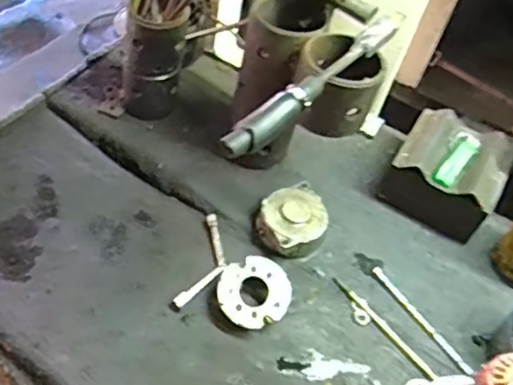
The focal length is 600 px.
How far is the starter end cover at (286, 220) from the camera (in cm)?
72.3
